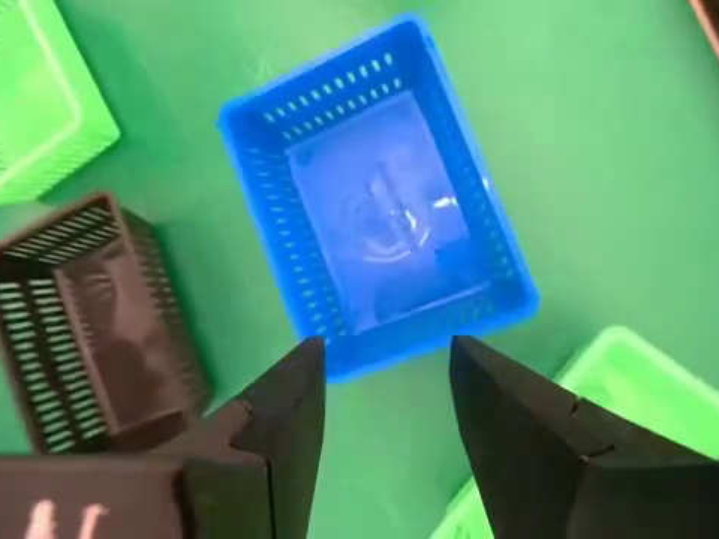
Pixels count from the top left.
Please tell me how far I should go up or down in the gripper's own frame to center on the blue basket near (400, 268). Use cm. 4.3 cm down
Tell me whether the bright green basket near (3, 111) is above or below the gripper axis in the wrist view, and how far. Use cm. 4.3 cm up
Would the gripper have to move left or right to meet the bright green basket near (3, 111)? left
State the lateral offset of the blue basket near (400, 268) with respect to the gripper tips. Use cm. 2.5 cm right
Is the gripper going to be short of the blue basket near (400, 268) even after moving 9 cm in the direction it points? yes
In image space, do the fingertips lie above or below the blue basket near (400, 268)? below
